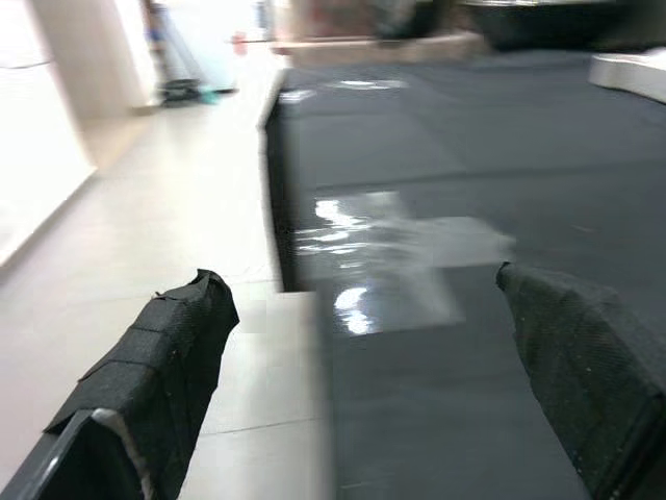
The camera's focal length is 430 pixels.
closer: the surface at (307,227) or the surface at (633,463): The surface at (633,463).
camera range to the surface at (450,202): 33.0 centimeters.
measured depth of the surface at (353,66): 80.2 centimeters.
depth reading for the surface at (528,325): 9.3 centimeters.
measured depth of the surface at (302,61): 123.1 centimeters.
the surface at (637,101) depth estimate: 54.4 centimeters.
